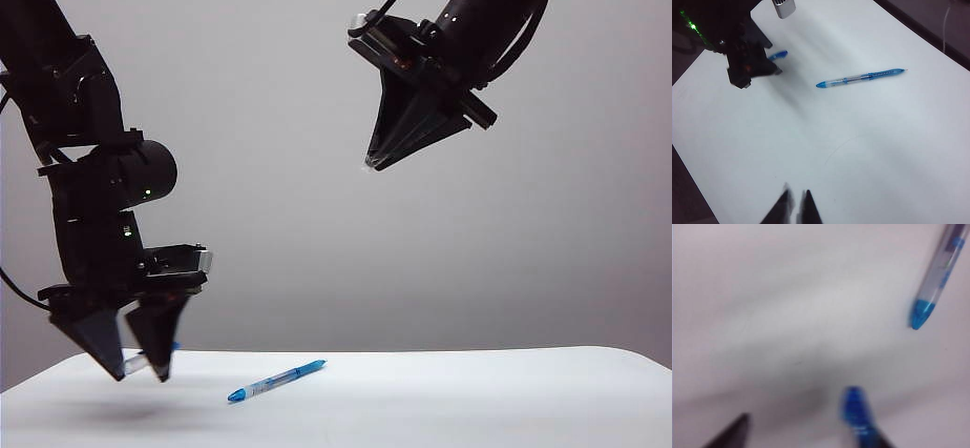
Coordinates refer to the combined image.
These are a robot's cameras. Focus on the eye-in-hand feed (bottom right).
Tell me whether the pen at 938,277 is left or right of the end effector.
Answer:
right
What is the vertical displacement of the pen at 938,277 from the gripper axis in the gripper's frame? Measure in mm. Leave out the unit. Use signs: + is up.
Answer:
50
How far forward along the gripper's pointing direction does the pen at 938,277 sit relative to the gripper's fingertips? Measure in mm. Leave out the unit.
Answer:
59
